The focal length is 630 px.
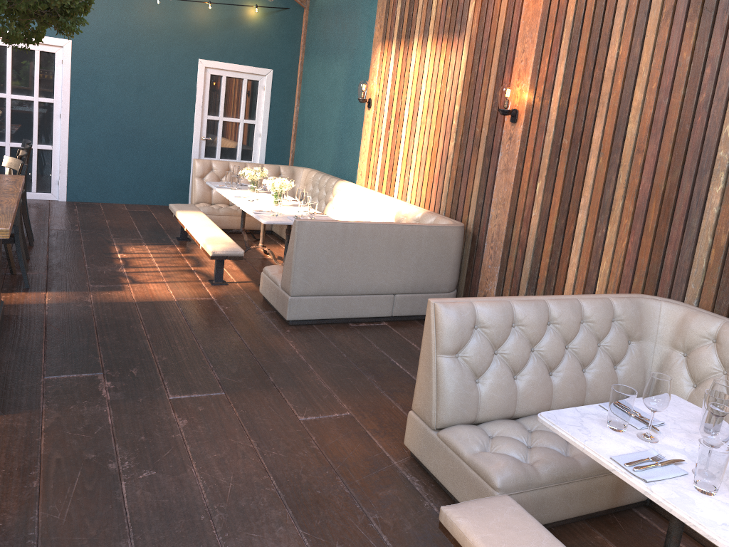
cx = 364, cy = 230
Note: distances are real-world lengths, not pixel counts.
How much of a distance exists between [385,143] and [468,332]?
4439 millimetres

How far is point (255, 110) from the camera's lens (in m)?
9.86

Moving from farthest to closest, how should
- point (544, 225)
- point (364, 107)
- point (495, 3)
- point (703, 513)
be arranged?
1. point (364, 107)
2. point (495, 3)
3. point (544, 225)
4. point (703, 513)

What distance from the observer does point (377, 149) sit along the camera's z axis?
7.42m

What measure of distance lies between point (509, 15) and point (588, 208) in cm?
189

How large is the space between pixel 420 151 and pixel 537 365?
3643 mm

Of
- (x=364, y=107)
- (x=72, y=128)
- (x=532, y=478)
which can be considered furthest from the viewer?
(x=72, y=128)

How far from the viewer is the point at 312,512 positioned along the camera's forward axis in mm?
2735

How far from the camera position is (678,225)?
3.85 m

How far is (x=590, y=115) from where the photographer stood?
450cm

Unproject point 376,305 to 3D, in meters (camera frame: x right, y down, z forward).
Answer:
(0.10, 0.62, 5.29)

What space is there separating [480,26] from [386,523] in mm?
4397

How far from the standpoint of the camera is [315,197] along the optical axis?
837 cm

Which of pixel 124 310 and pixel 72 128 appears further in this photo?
pixel 72 128

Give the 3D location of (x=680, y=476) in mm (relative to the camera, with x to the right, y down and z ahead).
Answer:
(1047, 811, 2084)

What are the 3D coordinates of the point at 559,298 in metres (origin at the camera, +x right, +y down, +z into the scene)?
(1.07, 0.37, 3.45)

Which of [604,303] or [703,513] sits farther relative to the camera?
[604,303]

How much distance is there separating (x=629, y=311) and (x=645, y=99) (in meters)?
1.44

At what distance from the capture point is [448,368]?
3.03 metres

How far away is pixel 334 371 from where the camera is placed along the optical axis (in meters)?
4.24

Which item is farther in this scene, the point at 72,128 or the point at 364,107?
the point at 72,128

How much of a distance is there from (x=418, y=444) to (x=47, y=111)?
764 cm

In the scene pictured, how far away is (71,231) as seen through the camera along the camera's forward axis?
719 cm
